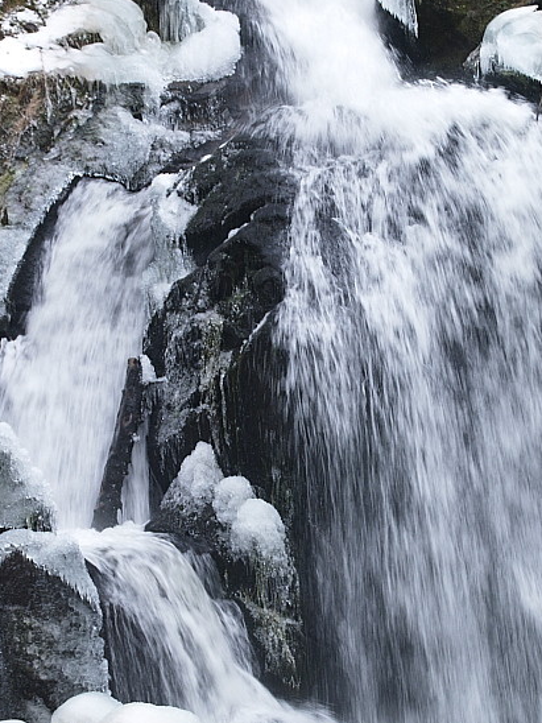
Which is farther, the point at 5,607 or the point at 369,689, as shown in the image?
the point at 369,689

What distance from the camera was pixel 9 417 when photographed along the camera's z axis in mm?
7139

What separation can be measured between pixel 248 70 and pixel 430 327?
350 cm

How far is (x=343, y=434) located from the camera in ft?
22.5

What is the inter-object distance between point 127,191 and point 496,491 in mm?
3347

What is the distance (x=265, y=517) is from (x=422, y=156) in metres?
2.90

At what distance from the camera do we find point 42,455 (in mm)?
7059

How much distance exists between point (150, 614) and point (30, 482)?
899 mm

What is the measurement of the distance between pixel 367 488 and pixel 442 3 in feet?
17.1

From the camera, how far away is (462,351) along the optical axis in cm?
722

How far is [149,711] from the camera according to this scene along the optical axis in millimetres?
4569

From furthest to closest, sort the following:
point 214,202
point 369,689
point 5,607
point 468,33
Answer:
point 468,33 > point 214,202 > point 369,689 > point 5,607

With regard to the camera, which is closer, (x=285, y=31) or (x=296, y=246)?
(x=296, y=246)

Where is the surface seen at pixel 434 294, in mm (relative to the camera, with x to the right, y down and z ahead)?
(1039, -422, 7343)

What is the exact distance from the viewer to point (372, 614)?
6.62 metres

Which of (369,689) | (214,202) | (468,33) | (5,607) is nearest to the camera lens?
(5,607)

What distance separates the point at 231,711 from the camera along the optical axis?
5.83 m

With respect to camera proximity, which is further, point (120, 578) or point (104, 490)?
point (104, 490)

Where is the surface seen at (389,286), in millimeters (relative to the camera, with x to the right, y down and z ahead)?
(751, -470, 7325)

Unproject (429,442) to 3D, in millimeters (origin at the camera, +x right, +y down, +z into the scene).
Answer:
(958, 491, 6960)

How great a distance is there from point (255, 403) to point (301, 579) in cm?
108

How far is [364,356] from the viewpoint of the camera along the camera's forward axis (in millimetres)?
7039

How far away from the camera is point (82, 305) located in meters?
7.72
